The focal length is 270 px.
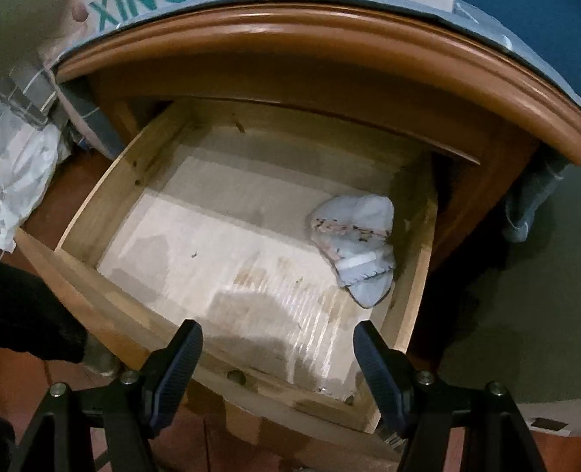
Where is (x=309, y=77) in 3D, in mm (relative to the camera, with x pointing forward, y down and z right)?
(152, -103, 13)

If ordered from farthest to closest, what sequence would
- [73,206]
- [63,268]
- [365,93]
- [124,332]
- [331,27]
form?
1. [73,206]
2. [63,268]
3. [365,93]
4. [124,332]
5. [331,27]

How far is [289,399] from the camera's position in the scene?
0.512ft

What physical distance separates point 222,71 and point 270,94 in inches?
1.65

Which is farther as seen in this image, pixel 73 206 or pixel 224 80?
pixel 73 206

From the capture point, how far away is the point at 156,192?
13.14 inches

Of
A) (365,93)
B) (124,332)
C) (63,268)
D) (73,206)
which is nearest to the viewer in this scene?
(124,332)

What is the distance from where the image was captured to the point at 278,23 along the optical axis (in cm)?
10.4

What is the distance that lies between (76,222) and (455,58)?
367 mm

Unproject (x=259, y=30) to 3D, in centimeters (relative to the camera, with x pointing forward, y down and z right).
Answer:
(10.8, -10.7, -1.5)

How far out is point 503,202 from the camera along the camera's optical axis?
0.18m

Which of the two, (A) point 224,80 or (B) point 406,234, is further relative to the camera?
(B) point 406,234

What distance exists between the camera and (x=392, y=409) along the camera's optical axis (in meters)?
0.07

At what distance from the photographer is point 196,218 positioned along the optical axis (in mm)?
308

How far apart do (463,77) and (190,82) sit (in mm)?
199

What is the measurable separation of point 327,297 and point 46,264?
0.835 ft

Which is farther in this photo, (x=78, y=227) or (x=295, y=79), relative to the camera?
(x=78, y=227)

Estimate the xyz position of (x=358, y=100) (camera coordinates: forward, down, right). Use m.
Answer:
(0.156, -0.088, 0.045)

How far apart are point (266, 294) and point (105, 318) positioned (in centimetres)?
15.8

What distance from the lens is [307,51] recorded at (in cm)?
11.1

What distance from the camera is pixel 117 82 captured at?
0.21 meters

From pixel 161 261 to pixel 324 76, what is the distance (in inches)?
9.98

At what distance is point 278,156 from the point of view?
34.3 cm
